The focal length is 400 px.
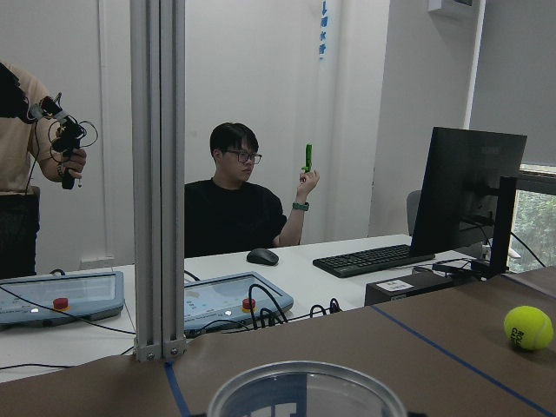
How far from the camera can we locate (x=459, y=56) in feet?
8.309

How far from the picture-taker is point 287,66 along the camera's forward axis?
267.3 cm

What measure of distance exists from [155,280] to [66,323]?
45.0 cm

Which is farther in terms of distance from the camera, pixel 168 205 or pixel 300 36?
pixel 300 36

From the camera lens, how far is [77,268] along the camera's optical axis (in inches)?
92.05

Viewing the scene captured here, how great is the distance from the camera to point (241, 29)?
2501 mm

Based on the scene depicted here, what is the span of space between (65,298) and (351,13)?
2.280m

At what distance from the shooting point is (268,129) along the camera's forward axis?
8.875 ft

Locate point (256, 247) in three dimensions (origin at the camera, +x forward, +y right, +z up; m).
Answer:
(1.660, -0.088, -0.153)

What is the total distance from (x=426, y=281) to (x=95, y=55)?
2072 millimetres

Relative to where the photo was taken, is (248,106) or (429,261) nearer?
(429,261)

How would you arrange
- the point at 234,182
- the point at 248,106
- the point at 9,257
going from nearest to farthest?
the point at 9,257 → the point at 234,182 → the point at 248,106

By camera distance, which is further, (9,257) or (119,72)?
(119,72)

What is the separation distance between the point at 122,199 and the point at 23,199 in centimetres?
94.6

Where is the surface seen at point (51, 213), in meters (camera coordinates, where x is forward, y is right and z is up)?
(2.232, -1.255, -0.017)

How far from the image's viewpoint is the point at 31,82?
4.768 ft

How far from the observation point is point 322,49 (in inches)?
100.73

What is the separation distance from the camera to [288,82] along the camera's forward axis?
269.9 cm

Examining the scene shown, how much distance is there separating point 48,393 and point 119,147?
202.0cm

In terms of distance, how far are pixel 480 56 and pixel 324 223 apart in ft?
4.808

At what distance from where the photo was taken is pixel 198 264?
4.094 ft

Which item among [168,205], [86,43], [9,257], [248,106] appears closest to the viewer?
[168,205]

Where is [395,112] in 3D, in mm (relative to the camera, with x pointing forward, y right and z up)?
(2373, 692, 575)
